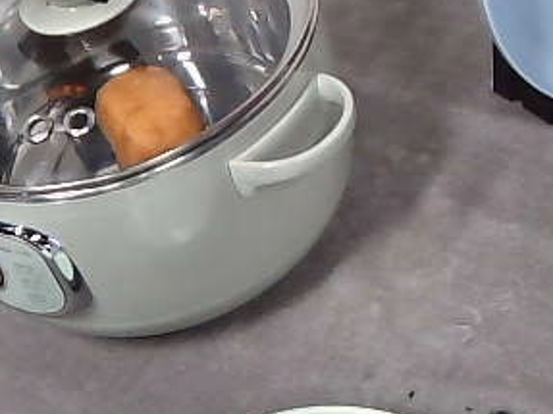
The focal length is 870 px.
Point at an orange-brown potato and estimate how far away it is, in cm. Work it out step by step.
Location: (145, 110)
Opposite edges: (103, 132), (184, 92)
Apparent span = √((184 - 103)² + (132 - 92)²) = 90 px
Actual span ≈ 5.3 cm
Distance = focal length × actual span / apparent span = 870 × 5.3 / 90 = 51.2 cm
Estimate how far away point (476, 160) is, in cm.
53.4
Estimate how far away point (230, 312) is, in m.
0.508
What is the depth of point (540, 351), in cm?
44.2
